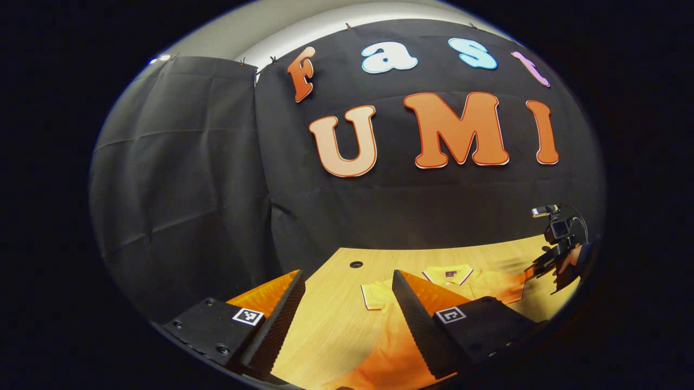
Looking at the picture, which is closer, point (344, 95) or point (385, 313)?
point (385, 313)

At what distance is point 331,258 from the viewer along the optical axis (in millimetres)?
749

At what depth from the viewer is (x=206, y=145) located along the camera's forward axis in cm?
53.3

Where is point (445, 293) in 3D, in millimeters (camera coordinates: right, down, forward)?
(73, 79, 94)

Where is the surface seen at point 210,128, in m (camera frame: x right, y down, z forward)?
(-0.619, -0.365, 0.543)

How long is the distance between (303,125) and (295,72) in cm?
38.9

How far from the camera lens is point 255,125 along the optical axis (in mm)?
784

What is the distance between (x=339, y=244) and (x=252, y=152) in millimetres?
701

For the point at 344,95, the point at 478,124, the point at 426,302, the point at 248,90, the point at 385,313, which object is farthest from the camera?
the point at 248,90

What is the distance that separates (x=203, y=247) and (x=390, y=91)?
3.348 ft

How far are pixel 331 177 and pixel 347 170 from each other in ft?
0.286

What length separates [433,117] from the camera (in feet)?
1.668

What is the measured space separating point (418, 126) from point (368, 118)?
0.200m

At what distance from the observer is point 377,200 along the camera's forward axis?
0.712 meters

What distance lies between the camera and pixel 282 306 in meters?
0.088

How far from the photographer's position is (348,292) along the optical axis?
19.55 inches

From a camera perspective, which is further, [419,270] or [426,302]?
[419,270]

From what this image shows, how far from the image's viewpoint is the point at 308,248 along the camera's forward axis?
0.850m

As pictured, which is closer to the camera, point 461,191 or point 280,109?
point 461,191

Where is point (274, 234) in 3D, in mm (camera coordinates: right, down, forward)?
(-373, 209, 825)

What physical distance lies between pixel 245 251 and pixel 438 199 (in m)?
0.863

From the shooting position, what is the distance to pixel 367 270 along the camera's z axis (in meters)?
0.611

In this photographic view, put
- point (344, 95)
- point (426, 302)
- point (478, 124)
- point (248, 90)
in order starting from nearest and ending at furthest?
point (426, 302) < point (478, 124) < point (344, 95) < point (248, 90)
